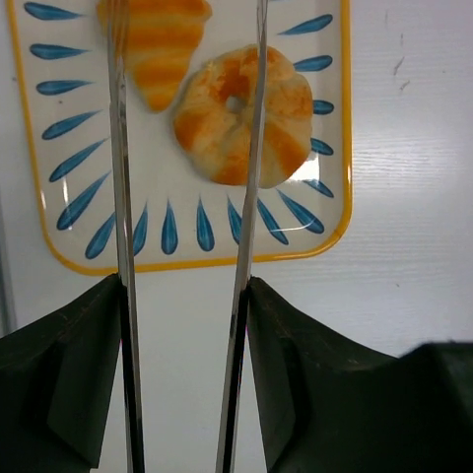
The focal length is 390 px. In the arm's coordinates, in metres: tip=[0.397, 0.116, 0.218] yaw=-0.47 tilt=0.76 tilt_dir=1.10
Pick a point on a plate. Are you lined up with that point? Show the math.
Plate: pixel (185, 216)
Where the gripper would land, going straight down: (194, 234)
Error right in the picture ≈ -0.008 m
Error up in the picture ≈ 0.016 m
Picture right, in the arm's axes = (cos(yaw), sin(yaw)) = (cos(-0.47), sin(-0.47)) = (0.892, -0.453)
Picture up, in the arm's axes = (-sin(yaw), cos(yaw)) = (0.453, 0.892)
Move = error right × picture right + error up × picture up = -0.008 × (0.892, -0.453) + 0.016 × (0.453, 0.892) = (0.000, 0.018) m
Target = tip + move = (0.397, 0.116) + (0.000, 0.018) = (0.397, 0.134) m
Distance to move = √(0.000² + 0.018²) = 0.018 m
Lined up (within 0.02 m)? 0.018 < 0.02, so yes
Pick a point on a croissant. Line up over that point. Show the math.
Croissant: pixel (166, 29)
Where the gripper would land, going straight down: (194, 234)
Error right in the picture ≈ -0.018 m
Error up in the picture ≈ 0.158 m
Picture right, in the arm's axes = (cos(yaw), sin(yaw)) = (cos(-0.47), sin(-0.47)) = (0.892, -0.453)
Picture up, in the arm's axes = (-sin(yaw), cos(yaw)) = (0.453, 0.892)
Move = error right × picture right + error up × picture up = -0.018 × (0.892, -0.453) + 0.158 × (0.453, 0.892) = (0.056, 0.149) m
Target = tip + move = (0.397, 0.116) + (0.056, 0.149) = (0.453, 0.265) m
Distance to move = √(0.056² + 0.149²) = 0.159 m
Lined up to begin with (within 0.02 m)? 0.159 ≥ 0.02, so no
